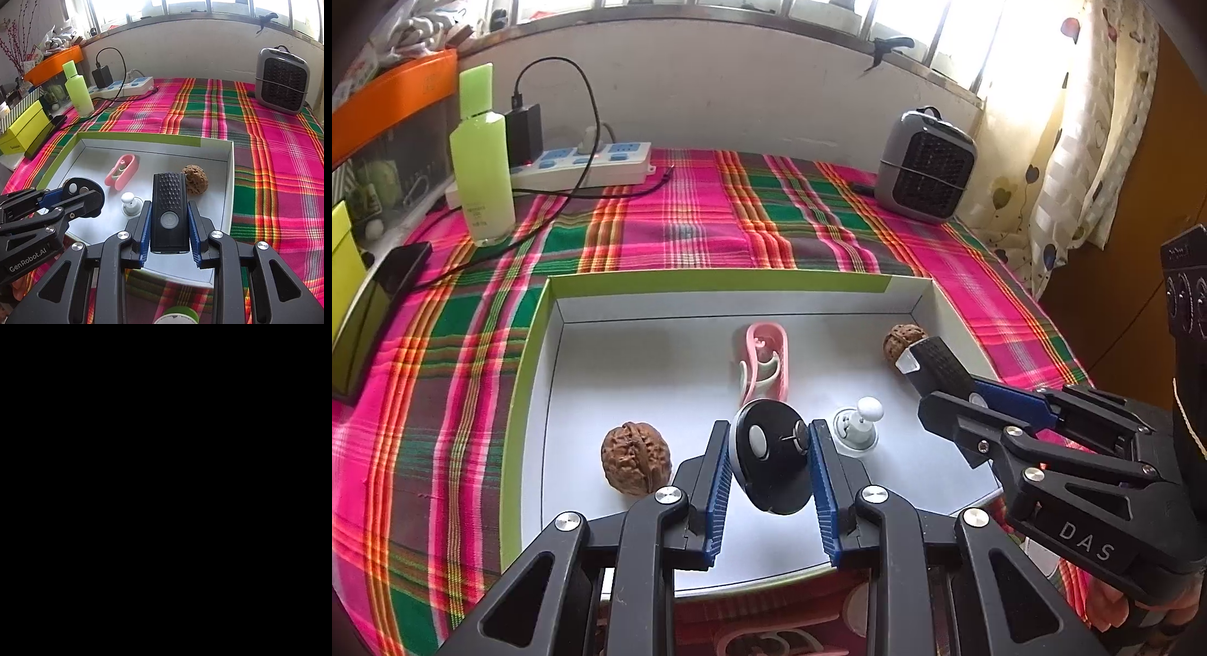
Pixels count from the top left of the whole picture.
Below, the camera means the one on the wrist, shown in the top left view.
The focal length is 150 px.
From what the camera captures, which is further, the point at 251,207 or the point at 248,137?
the point at 248,137

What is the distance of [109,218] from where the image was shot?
15.8 centimetres

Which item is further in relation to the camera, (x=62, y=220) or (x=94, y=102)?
(x=94, y=102)

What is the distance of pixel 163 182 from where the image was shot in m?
0.123

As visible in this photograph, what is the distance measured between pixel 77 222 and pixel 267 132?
31.1cm

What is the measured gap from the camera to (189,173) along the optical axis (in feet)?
0.488

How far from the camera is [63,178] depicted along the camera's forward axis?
0.212 meters

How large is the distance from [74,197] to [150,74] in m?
0.523

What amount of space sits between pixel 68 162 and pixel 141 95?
24.6cm

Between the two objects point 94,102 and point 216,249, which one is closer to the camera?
point 216,249

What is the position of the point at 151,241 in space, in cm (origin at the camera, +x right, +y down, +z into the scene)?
(-0.8, 5.4, 9.4)

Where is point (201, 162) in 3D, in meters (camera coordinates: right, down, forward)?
(0.049, 0.001, 0.187)

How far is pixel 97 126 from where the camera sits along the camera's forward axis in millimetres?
297

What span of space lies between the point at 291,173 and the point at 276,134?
0.276 feet

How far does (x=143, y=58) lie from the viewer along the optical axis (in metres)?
0.463

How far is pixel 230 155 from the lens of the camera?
15.8 centimetres

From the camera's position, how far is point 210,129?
0.738ft

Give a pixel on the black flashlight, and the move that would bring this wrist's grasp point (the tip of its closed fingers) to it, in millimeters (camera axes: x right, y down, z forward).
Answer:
(169, 209), offset (-1, -7, -21)
